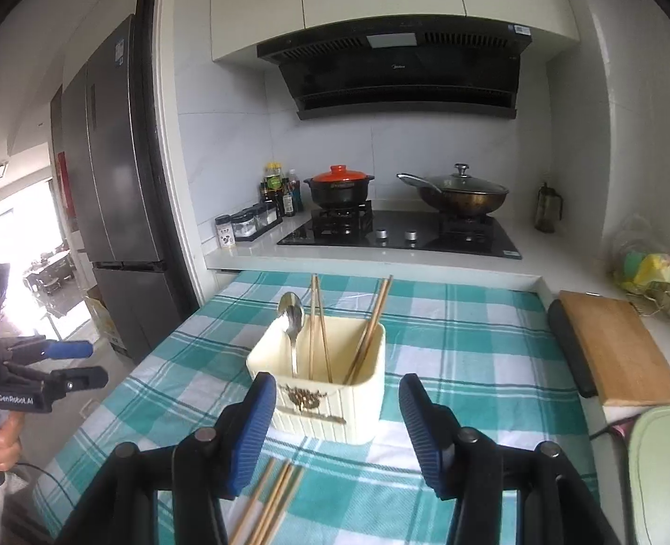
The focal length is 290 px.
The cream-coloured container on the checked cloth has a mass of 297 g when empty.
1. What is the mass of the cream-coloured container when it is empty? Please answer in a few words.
297 g when empty
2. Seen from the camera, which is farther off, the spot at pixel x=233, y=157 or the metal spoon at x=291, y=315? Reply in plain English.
Between the spot at pixel x=233, y=157 and the metal spoon at x=291, y=315, the one lying at greater depth is the spot at pixel x=233, y=157.
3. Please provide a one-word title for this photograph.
Kitchen
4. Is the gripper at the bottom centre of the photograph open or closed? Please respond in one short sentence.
The gripper is open.
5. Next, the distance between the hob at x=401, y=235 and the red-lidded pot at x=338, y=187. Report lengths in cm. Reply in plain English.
The distance separating the hob at x=401, y=235 and the red-lidded pot at x=338, y=187 is roughly 26.2 cm.
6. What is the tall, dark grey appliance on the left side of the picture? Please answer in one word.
Refrigerator
